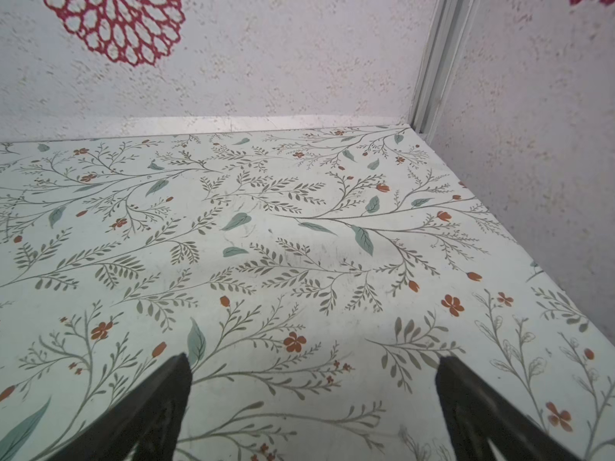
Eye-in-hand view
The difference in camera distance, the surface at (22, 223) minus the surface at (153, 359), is 4 inches.
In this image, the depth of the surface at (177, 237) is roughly 10 inches.
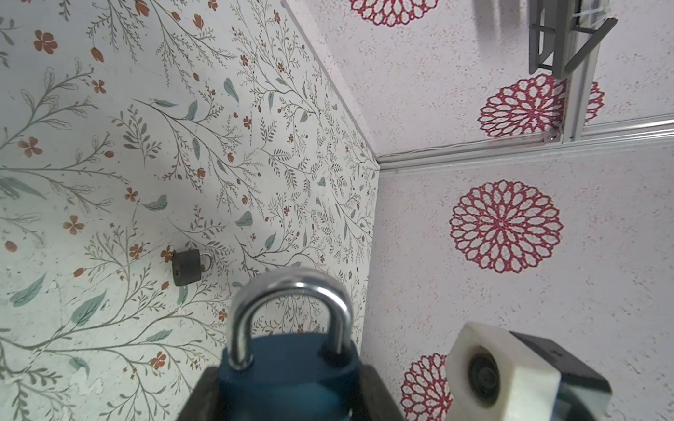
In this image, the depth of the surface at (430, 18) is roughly 23 inches.
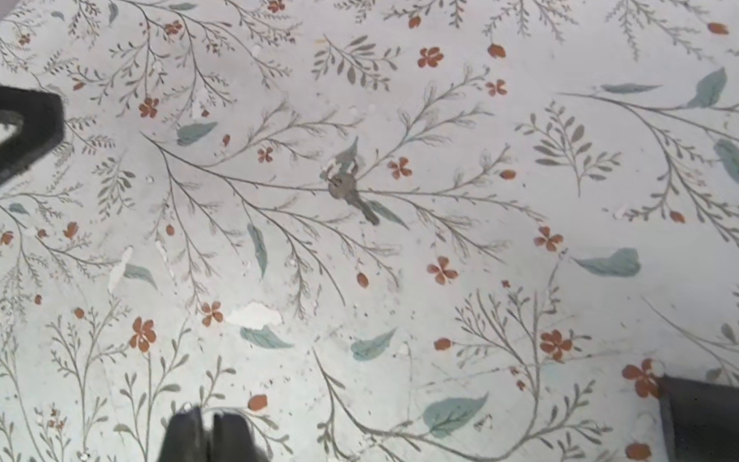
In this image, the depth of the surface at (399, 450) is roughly 12 inches.
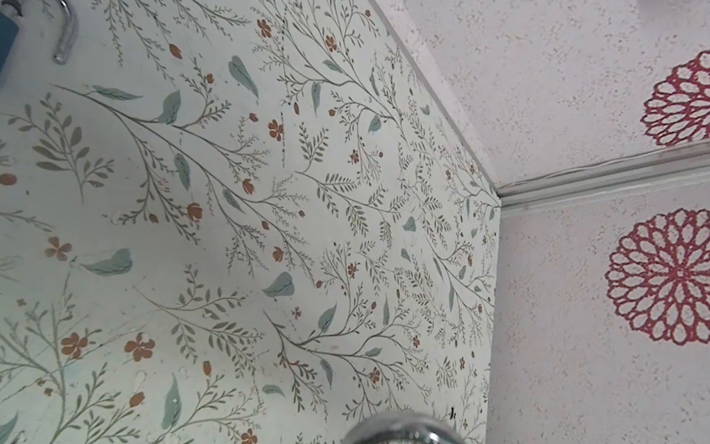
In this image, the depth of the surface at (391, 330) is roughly 20 inches.
